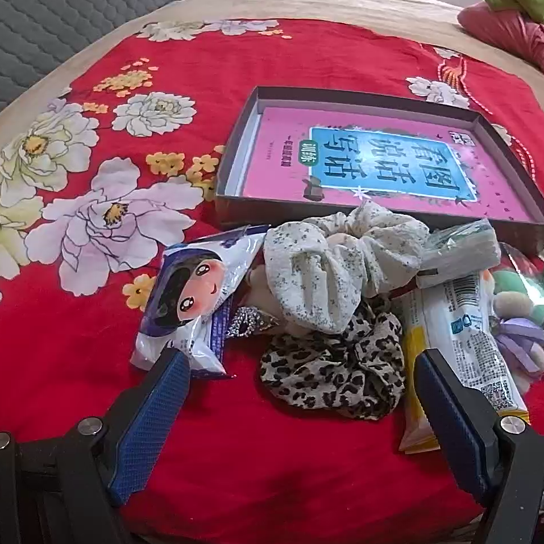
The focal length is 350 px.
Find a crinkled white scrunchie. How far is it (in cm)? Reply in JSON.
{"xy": [322, 261], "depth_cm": 18.8}
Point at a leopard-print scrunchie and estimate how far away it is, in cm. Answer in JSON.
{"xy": [353, 372], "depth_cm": 19.3}
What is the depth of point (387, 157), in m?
0.35
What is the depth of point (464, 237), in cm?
18.8
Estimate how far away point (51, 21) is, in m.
0.45
